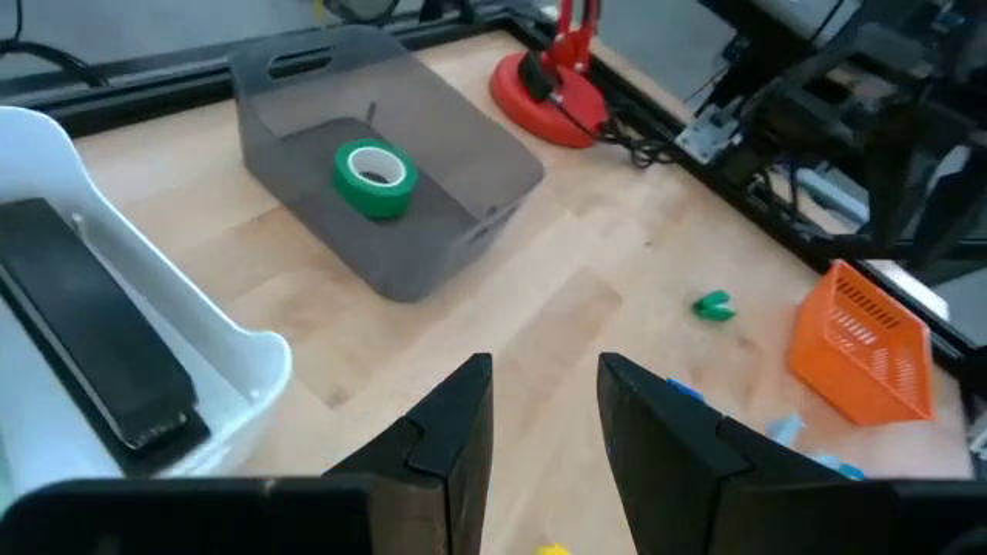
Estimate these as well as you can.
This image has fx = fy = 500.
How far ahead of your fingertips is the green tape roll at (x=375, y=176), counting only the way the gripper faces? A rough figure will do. around 29 cm
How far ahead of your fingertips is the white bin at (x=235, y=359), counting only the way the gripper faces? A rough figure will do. around 12 cm
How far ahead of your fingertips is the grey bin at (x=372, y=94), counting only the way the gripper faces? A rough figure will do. around 36 cm
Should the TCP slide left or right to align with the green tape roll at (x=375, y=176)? left
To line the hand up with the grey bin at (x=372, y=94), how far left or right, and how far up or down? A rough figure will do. 12 cm left, then 6 cm up
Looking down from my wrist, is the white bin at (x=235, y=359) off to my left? yes
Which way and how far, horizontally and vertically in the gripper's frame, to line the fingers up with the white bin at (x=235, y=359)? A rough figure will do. 14 cm left, then 7 cm down
